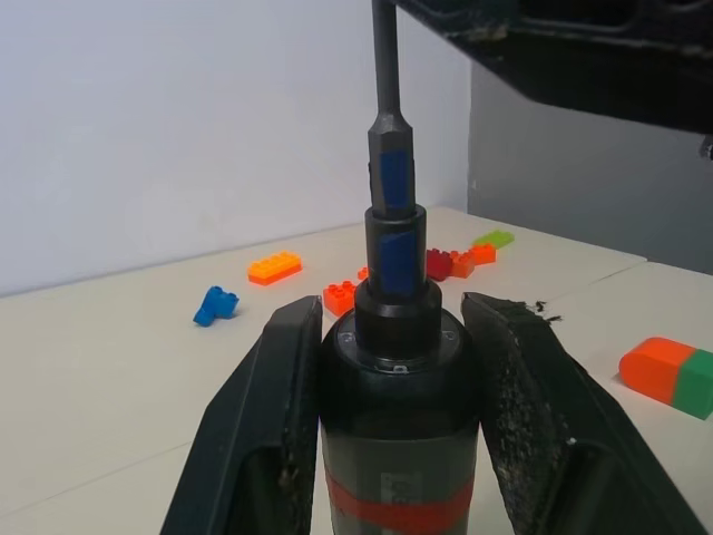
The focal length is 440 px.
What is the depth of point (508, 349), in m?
0.073
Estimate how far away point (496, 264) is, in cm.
54.1
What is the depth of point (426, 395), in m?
0.076
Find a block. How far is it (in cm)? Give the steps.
Location: (279, 266)
Edges: (248, 278), (299, 259)
Span in pixels = √((299 - 248)² + (278 - 259)²) = 54 px
Actual span ≈ 6.9 cm
Distance from the camera = focal length × actual span / span in pixels = 440 × 6.9 / 54 = 56.2 cm
